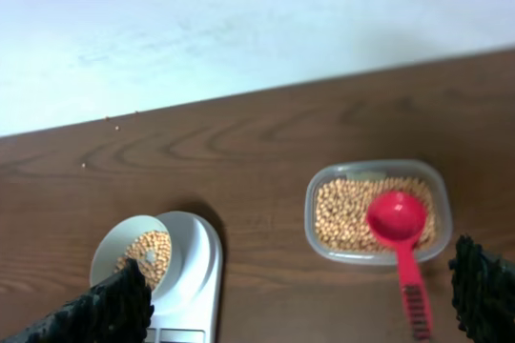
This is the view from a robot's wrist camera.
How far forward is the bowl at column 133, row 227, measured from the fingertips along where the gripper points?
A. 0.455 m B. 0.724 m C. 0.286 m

C

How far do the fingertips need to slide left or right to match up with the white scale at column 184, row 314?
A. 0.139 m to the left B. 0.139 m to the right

A

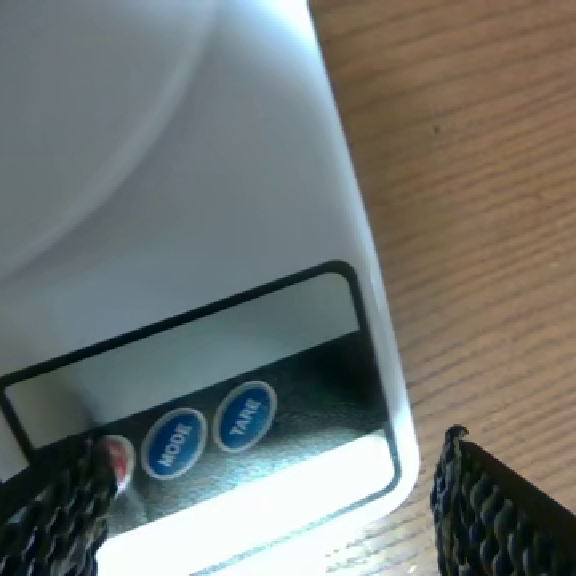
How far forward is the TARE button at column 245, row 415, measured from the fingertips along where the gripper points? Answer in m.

0.009 m

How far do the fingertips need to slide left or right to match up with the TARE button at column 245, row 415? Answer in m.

0.005 m to the left

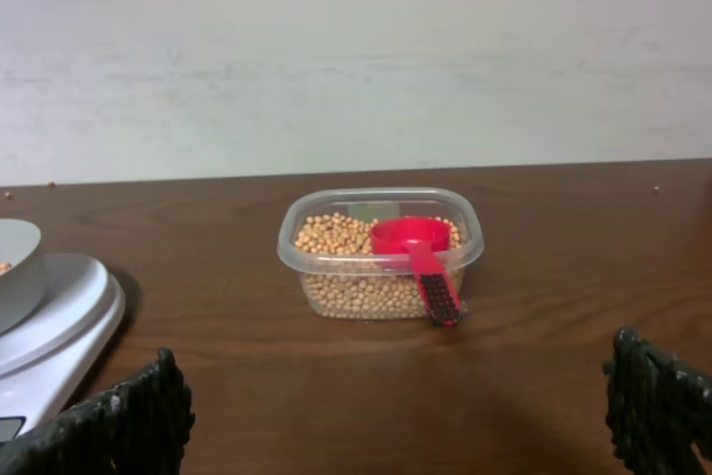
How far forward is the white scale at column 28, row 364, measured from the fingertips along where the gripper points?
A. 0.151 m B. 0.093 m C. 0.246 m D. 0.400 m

A

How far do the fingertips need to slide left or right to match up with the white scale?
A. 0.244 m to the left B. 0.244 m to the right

A

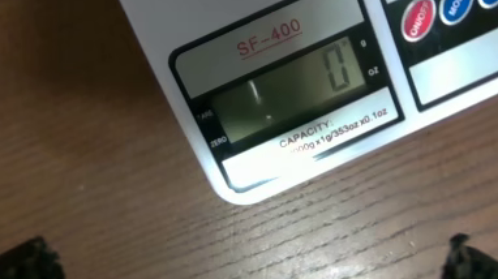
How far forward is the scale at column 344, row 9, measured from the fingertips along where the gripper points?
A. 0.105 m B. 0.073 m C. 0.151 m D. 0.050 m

B

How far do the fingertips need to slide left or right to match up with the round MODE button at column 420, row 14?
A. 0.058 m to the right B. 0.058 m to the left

A

